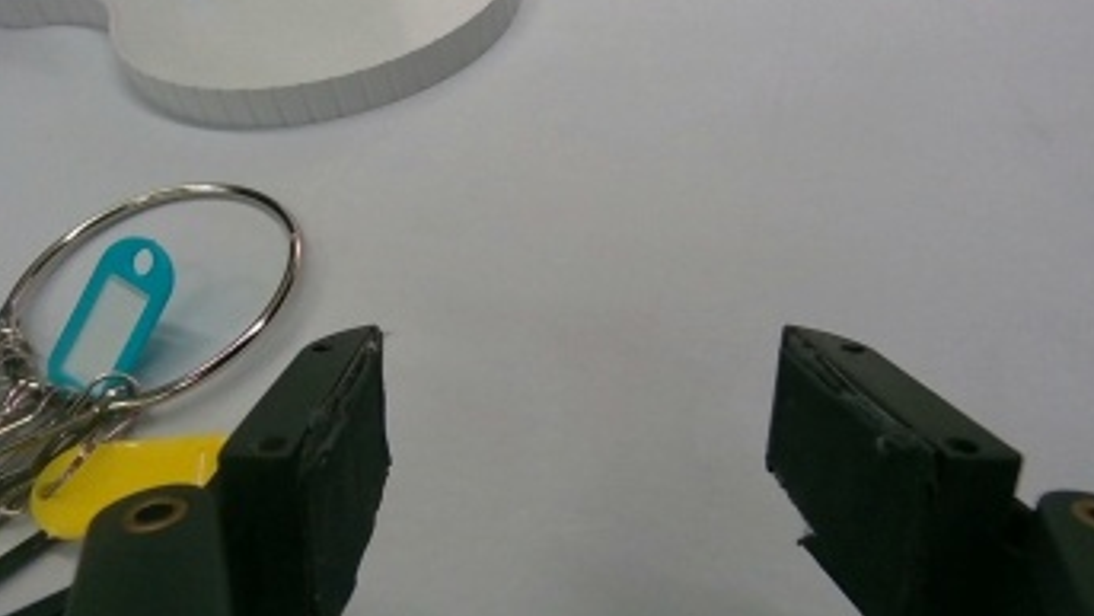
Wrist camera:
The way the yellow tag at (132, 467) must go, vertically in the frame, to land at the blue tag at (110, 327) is up.
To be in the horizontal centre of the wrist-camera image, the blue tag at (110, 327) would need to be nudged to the right.
